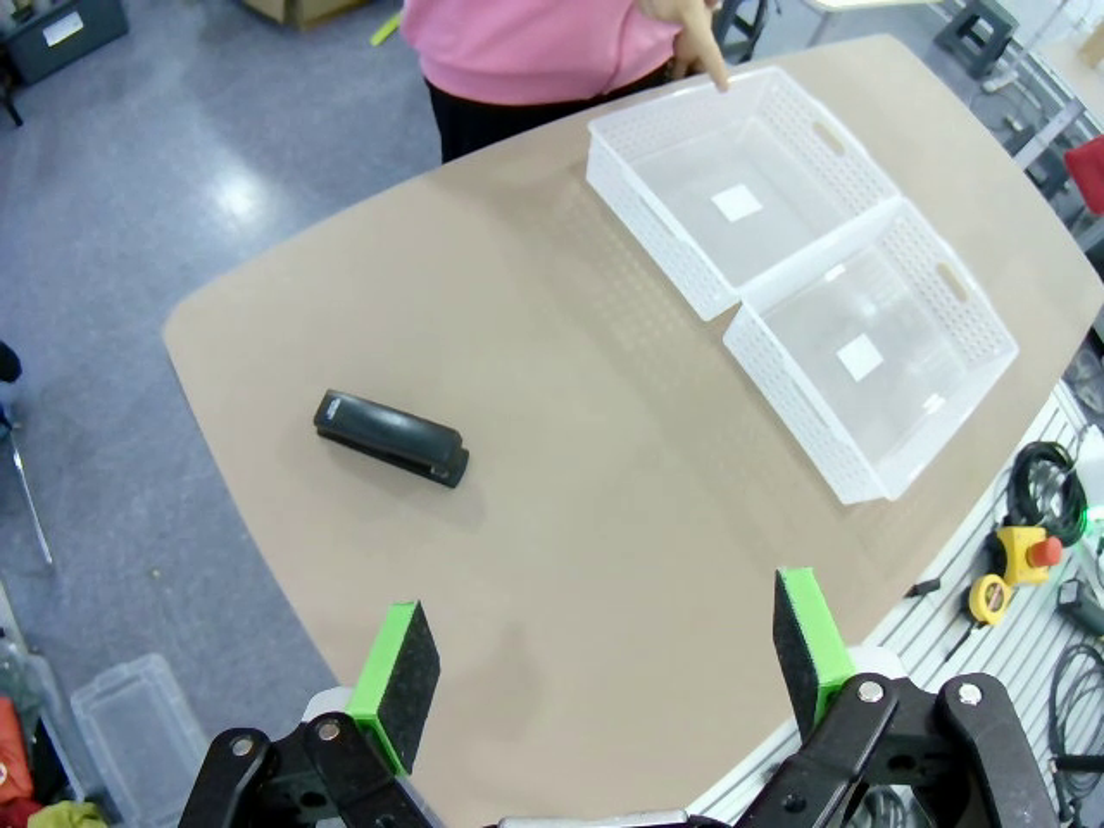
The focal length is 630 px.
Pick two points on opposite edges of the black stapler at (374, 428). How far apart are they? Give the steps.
Actual size ≈ 11.9 cm
Edges: (320, 407), (466, 463)
Apparent size = √((466 − 320)² + (463 − 407)²) = 156 px
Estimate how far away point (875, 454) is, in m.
0.554
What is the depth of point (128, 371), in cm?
134.9
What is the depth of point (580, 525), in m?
0.489
